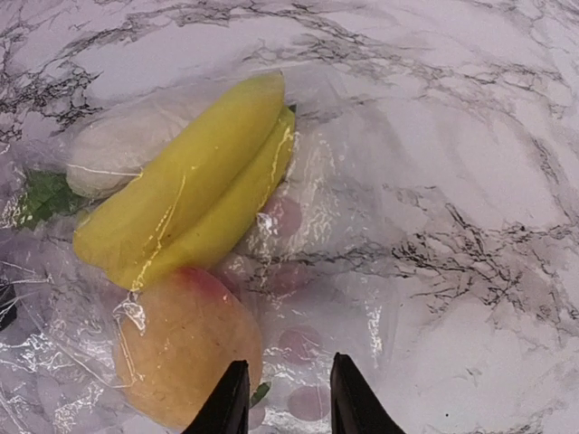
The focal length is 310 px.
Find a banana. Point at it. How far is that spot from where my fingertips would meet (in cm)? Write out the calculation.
Where the fingertips would meet: at (289, 370), depth ≈ 9.4 cm
Banana: at (141, 219), depth ≈ 13.6 cm
Ahead = object depth - fingertip depth = 13.6 - 9.4 = 4.2 cm
Right of the fingertips ≈ -6.8 cm
Down from the fingertips ≈ -4.9 cm
Distance = √(ahead² + right² + down²) = √(4.2² + (-6.8)² + (-4.9)²) = 9.4 cm
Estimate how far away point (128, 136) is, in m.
0.160
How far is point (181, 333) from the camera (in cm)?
11.9
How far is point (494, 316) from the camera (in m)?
0.169
